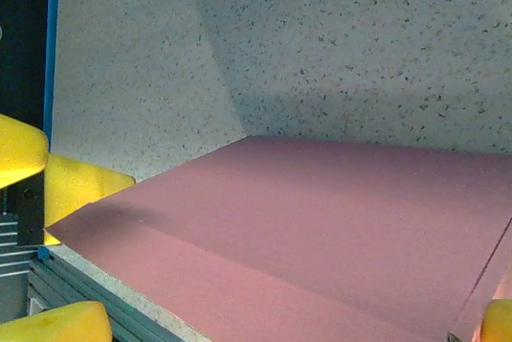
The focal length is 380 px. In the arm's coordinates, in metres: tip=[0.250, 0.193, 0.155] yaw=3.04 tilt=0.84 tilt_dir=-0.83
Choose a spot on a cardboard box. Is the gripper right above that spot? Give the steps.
Cardboard box: pixel (328, 261)
Spot straight below the gripper: (329, 306)
Offset right in the picture ≈ -0.014 m
Offset up in the picture ≈ 0.010 m
Picture right, in the arm's axes = (cos(yaw), sin(yaw)) = (cos(3.04), sin(3.04)) = (-0.995, 0.101)
Picture up, in the arm's axes = (-sin(yaw), cos(yaw)) = (-0.101, -0.995)
Move = offset right × picture right + offset up × picture up = -0.014 × (-0.995, 0.101) + 0.010 × (-0.101, -0.995) = (0.013, -0.011) m
Goal = tip + move = (0.250, 0.193) + (0.013, -0.011) = (0.263, 0.182) m
Distance to move = √(0.013² + (-0.011)²) = 0.017 m
Lined up (within 0.02 m)? 0.017 < 0.02, so yes
